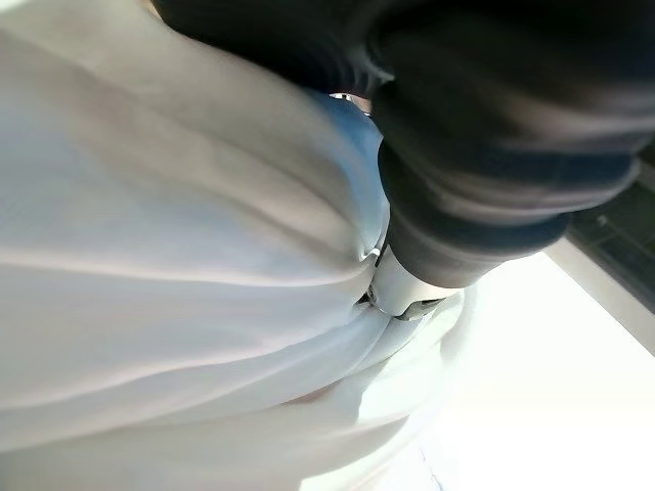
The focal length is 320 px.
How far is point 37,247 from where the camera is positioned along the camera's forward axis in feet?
0.29

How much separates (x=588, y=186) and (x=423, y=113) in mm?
39

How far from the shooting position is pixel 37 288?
92mm

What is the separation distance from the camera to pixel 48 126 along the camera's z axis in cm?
8.9

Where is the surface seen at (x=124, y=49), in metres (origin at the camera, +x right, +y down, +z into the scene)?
(-0.064, -0.064, 0.094)

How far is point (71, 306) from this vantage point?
9.7 cm

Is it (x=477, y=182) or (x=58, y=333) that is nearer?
(x=477, y=182)

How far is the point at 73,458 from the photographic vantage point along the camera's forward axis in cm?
10.6

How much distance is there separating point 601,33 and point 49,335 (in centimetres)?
14.2

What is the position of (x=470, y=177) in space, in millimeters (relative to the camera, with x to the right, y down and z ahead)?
(28, -19, 68)

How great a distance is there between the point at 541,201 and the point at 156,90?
11.1cm

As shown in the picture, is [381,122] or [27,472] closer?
[381,122]

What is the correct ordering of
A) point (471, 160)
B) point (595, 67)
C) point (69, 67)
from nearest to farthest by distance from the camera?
point (595, 67), point (471, 160), point (69, 67)

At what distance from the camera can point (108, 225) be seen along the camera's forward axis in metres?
0.09

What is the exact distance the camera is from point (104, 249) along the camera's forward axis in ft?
0.31

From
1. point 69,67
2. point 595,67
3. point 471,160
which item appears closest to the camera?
point 595,67

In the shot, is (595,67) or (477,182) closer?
(595,67)

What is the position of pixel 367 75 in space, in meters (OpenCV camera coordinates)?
(0.007, -0.045, 0.076)

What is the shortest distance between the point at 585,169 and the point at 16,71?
0.478ft

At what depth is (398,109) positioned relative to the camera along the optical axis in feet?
0.23

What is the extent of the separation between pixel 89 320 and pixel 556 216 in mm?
141

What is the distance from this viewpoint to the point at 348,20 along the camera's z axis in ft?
0.20
